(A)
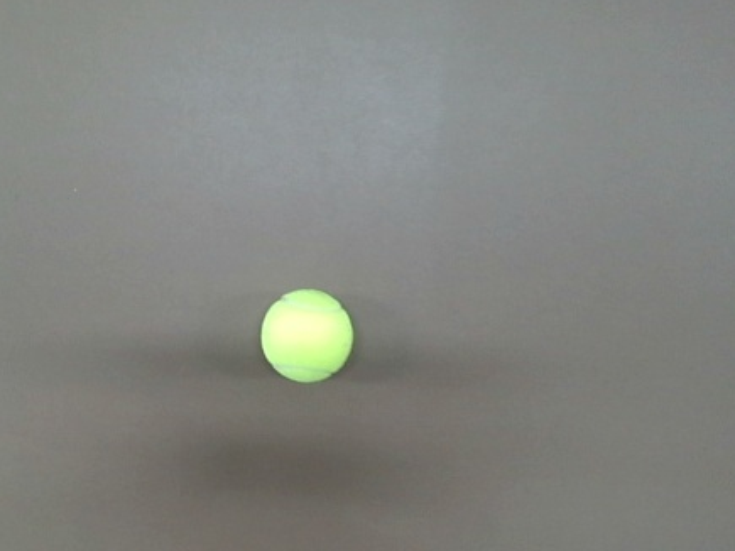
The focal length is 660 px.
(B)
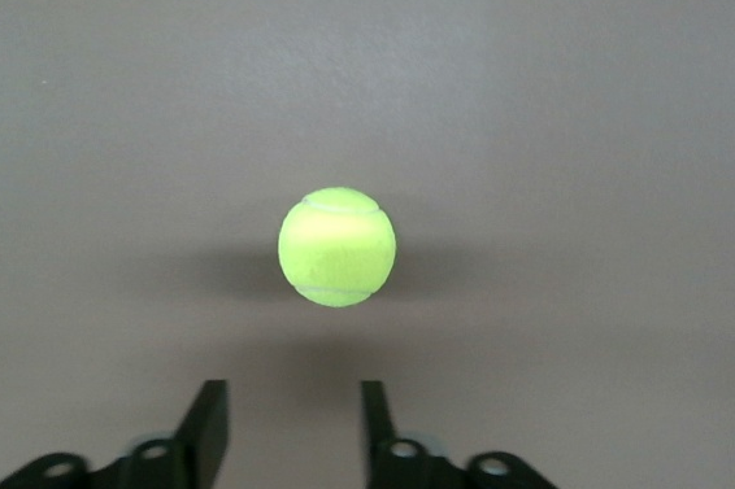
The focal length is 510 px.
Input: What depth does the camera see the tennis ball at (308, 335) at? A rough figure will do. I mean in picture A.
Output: I'd estimate 454 mm.
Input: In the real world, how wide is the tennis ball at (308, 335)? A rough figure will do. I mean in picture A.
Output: It measures about 66 mm.
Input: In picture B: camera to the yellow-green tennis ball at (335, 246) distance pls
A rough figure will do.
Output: Depth: 262 mm.
